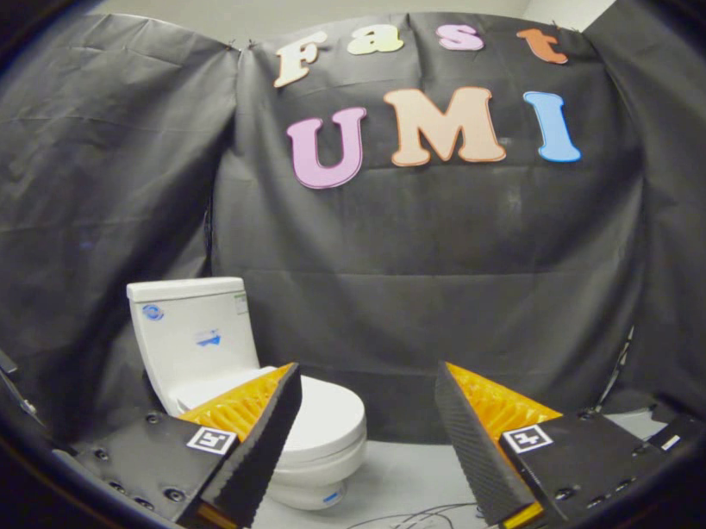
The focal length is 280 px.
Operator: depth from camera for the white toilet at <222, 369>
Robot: 0.651 m
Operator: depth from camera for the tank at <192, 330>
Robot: 0.605 m
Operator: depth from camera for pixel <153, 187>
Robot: 0.724 m
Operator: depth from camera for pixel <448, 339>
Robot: 0.771 m
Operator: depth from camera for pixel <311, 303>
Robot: 0.904 m
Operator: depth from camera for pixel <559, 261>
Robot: 0.663 m
